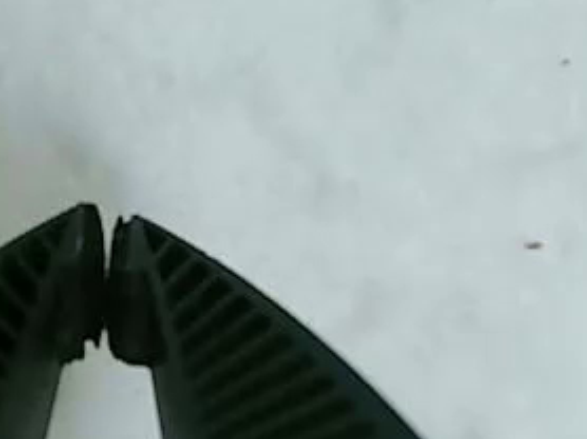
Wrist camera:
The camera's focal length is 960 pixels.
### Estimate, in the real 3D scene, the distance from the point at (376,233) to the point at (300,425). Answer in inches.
It comes to 3.7 in.

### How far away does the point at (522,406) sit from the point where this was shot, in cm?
The depth is 19.9 cm.

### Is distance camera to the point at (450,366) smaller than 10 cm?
no

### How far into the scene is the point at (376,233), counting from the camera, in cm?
The depth is 19.2 cm.

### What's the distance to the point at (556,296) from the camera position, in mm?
201 mm, roughly.

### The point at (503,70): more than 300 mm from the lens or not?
no

